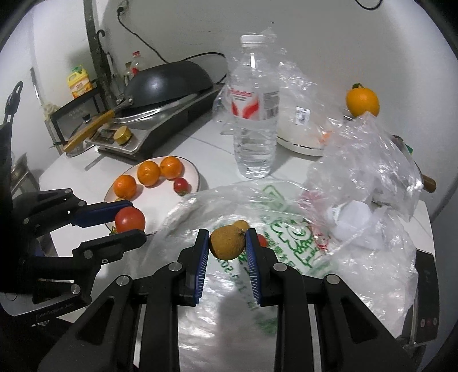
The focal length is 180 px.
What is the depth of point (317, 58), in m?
0.354
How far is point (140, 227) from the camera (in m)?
0.127
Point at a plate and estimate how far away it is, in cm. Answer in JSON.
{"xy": [194, 171], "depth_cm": 28.0}
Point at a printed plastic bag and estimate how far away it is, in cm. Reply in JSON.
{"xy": [274, 217], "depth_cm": 23.5}
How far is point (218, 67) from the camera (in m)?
0.527
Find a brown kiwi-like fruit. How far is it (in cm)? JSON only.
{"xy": [227, 242], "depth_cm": 11.0}
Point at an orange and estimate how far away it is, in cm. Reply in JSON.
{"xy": [362, 102], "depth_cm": 28.8}
